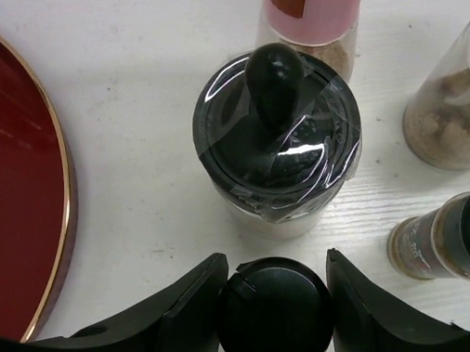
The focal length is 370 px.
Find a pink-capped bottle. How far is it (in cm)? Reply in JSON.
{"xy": [312, 19], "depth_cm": 15.9}
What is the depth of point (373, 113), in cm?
25.2
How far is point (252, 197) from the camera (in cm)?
12.9
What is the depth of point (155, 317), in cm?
8.4
